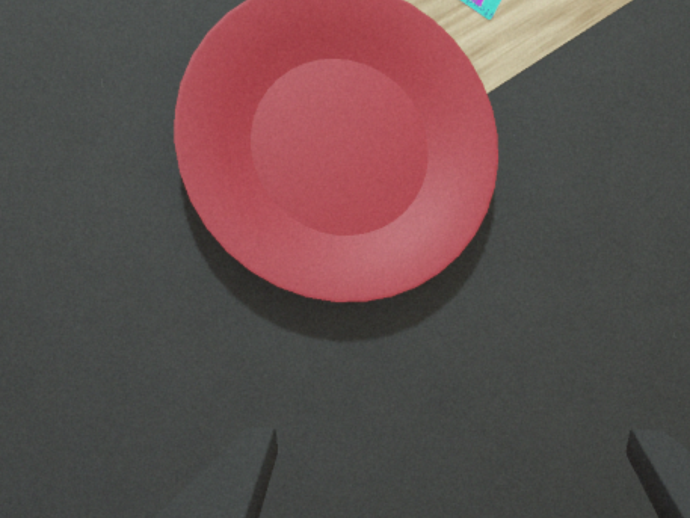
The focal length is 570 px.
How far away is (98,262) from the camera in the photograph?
15.71 inches

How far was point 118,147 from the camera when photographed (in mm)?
410

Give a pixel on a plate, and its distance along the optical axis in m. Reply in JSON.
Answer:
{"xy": [335, 141], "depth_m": 0.434}

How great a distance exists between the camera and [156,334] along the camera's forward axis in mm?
400

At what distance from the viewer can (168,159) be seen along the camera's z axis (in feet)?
1.361

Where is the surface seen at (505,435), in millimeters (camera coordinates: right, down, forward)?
(126, 140, 438)

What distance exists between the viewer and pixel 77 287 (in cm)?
39.5

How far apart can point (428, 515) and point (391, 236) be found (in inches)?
8.37

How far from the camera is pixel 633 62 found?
497mm

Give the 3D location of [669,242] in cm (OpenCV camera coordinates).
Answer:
(28.6, -1.5, 48.5)

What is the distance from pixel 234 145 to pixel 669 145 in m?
0.377

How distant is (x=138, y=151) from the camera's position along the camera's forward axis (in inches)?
16.21

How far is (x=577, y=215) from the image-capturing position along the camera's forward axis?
18.53 inches

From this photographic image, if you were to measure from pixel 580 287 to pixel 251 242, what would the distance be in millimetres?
271
